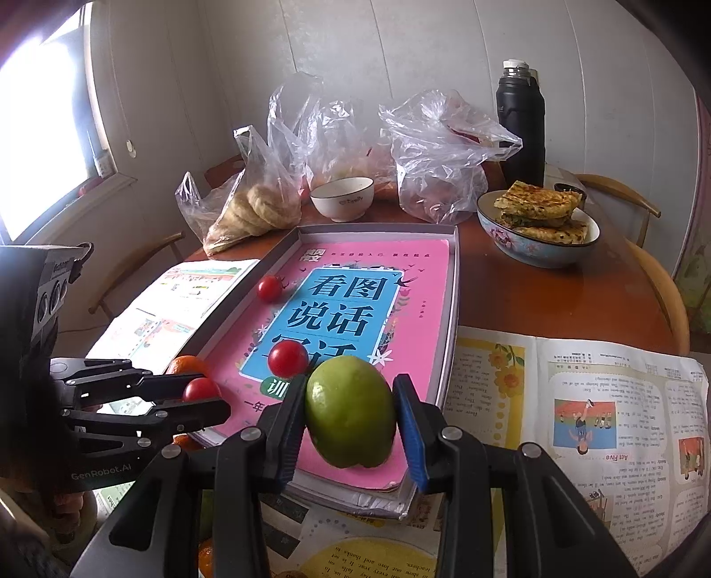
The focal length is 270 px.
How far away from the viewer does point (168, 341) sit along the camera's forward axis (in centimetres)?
29.9

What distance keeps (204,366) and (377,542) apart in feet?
0.611

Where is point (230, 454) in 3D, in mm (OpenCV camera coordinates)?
(-36, 42, 66)

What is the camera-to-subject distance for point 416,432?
3.14 inches

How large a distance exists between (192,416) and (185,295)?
0.323 meters

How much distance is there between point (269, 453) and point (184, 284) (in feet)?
1.473

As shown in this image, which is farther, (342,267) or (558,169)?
(558,169)

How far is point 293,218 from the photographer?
0.476 meters

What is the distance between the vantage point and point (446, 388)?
0.149m

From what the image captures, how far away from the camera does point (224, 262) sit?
17.35 inches

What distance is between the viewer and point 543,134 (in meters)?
0.343

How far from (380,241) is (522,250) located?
180 millimetres

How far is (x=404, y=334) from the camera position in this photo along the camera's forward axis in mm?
227

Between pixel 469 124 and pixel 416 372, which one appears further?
pixel 469 124

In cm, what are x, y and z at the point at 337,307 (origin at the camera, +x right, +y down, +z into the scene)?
(-1.5, -0.3, 27.1)

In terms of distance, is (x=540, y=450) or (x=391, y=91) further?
(x=391, y=91)

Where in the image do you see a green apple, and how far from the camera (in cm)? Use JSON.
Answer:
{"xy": [350, 411], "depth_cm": 9.5}

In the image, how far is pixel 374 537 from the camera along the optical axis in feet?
0.394
